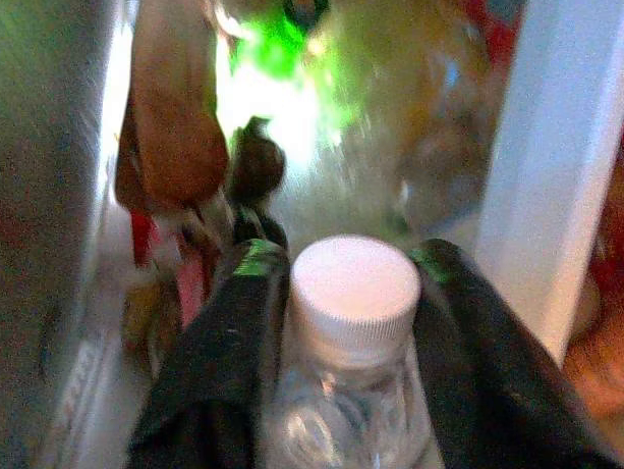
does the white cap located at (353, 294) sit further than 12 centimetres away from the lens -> no
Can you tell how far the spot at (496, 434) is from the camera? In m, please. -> Depth: 0.058 metres.
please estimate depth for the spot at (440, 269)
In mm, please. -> 83 millimetres or so.
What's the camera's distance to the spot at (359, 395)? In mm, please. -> About 96 millimetres from the camera.
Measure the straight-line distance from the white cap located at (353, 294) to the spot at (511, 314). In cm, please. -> About 2.9 centimetres apart.
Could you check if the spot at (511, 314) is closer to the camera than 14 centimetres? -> yes
